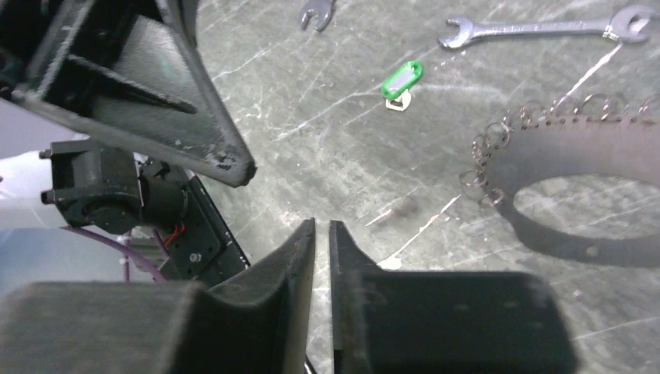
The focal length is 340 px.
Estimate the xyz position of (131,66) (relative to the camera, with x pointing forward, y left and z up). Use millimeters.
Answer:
(142, 87, 50)

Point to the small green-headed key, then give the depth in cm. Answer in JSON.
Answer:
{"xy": [401, 79], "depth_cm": 35.4}

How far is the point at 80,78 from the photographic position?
134 mm

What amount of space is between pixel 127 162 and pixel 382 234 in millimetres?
274

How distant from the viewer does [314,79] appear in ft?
1.34

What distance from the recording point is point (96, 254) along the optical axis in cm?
50.0

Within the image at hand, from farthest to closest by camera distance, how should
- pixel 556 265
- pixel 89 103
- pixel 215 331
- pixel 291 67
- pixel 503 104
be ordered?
pixel 291 67 → pixel 503 104 → pixel 556 265 → pixel 89 103 → pixel 215 331

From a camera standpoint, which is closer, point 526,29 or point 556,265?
point 556,265

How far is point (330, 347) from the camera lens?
1.073 ft

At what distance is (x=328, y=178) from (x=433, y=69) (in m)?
0.16

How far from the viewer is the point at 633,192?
256 mm

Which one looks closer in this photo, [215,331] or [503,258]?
[215,331]

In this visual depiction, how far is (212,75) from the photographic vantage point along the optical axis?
0.49 meters

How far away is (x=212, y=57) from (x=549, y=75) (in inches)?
17.01

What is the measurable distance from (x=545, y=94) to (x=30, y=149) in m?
0.75

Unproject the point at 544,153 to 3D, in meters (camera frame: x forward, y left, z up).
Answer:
(0.287, -0.178, 0.027)

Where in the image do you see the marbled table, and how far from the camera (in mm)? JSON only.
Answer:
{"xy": [311, 101], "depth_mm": 402}

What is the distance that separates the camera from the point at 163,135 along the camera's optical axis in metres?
0.14

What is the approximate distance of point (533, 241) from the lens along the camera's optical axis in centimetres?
27.6

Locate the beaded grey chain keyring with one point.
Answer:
(486, 148)
